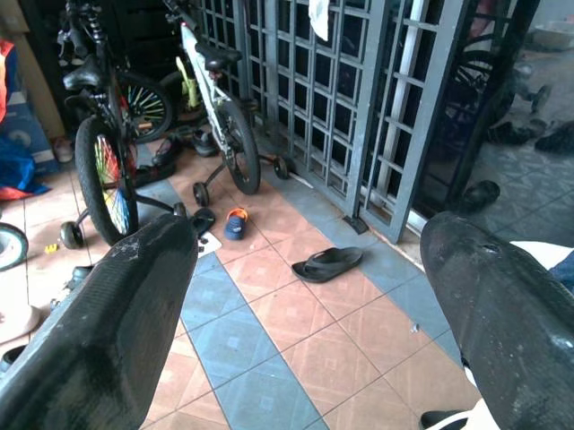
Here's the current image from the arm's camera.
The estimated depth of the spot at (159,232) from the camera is 3 in.
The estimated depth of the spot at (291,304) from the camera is 46 in.
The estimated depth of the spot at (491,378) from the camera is 3 in.
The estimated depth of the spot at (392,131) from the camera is 48 in.
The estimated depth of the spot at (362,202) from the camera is 58 in.
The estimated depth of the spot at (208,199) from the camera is 61 in.
